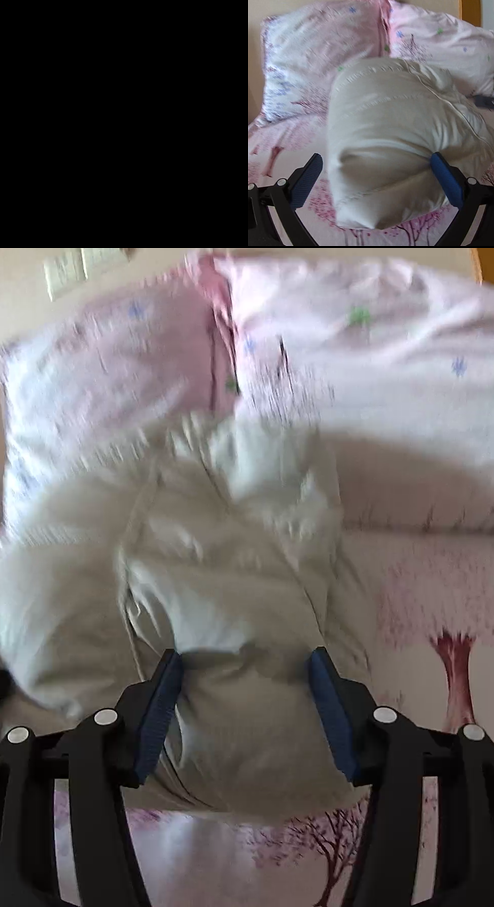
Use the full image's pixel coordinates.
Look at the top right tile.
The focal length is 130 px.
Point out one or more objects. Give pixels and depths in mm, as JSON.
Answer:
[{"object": "folded puffer jacket", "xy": [394, 132], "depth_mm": 112}]

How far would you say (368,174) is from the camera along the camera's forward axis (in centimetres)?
9.2

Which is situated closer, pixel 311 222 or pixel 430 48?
pixel 311 222

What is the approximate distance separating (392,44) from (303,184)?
429 millimetres

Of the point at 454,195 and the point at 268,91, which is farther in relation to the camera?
the point at 268,91

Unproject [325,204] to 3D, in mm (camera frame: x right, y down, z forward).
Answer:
(-79, 139, 181)

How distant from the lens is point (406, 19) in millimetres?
295

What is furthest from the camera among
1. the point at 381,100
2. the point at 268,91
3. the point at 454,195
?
the point at 268,91

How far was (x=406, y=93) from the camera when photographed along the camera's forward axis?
5.90 inches

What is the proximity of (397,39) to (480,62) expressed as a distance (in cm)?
31.5

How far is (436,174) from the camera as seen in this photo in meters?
0.091

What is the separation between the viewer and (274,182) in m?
0.198

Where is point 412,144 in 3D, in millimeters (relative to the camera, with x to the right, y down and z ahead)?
(35, 18, 105)

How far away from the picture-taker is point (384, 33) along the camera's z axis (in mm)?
361

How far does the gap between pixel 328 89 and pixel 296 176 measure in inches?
11.95

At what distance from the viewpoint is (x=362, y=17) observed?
0.301 meters

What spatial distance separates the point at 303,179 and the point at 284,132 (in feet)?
1.071

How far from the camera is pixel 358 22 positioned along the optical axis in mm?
303
